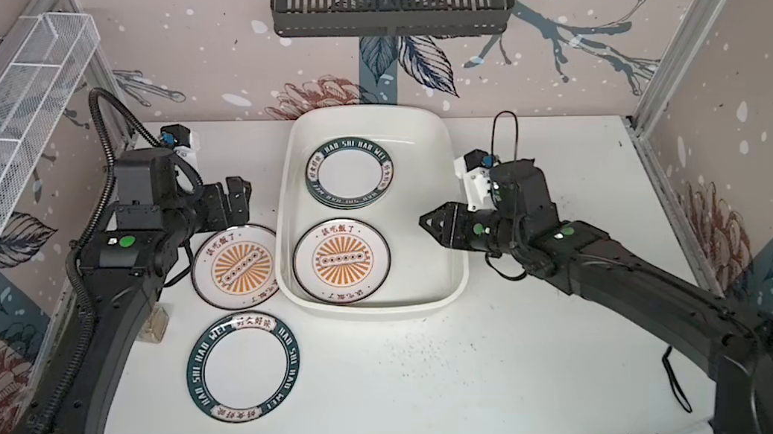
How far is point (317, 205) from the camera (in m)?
1.079
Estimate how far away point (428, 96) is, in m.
1.229
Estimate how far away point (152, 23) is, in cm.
107.9
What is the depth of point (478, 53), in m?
1.148
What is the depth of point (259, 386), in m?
0.854
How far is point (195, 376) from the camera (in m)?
0.865
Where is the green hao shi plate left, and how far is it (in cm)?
(243, 367), 87.6 cm
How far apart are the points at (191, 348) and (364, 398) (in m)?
0.294
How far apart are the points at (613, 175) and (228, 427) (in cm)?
89.5
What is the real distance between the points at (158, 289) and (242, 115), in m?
0.735
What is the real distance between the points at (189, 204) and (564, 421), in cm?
64.7
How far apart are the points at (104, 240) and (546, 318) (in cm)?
72.7
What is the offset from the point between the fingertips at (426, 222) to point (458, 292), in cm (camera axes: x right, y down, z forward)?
5.4, 11.5, 1.0
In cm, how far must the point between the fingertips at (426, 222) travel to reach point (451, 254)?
15.4
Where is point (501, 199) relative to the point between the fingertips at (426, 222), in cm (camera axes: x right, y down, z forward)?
7.5, -4.6, -16.9
